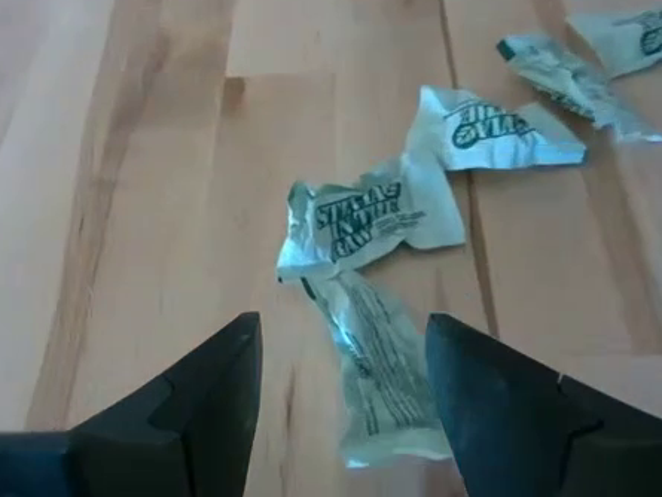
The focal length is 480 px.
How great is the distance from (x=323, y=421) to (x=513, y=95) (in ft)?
0.406

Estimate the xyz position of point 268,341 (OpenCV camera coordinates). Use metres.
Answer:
(-0.018, 0.026, 0.133)

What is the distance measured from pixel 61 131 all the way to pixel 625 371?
0.655 feet

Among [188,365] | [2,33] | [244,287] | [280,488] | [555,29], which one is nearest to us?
[188,365]

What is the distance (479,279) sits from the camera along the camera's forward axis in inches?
5.40

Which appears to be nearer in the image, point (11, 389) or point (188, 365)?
point (188, 365)

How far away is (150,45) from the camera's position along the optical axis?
0.650ft

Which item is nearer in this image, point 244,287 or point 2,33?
point 244,287

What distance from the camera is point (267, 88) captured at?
0.180 metres

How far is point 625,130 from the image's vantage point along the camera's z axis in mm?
153

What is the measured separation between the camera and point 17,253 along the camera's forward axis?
154mm

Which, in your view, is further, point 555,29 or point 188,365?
point 555,29

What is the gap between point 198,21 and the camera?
7.96 inches

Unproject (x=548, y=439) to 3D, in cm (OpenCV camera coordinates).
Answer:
(2.8, 2.5, 6.4)

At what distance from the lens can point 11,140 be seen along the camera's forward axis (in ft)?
0.586

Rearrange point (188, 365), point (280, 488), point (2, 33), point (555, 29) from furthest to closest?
1. point (2, 33)
2. point (555, 29)
3. point (280, 488)
4. point (188, 365)

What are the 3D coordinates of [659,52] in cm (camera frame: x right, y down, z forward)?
(11.1, -6.6, 16.9)

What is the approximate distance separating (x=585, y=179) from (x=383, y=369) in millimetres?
87

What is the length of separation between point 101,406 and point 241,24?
0.157m

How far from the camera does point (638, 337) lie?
0.127 meters

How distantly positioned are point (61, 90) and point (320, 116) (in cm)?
11.0

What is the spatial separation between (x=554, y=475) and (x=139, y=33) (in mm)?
216

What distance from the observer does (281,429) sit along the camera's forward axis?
12.2cm
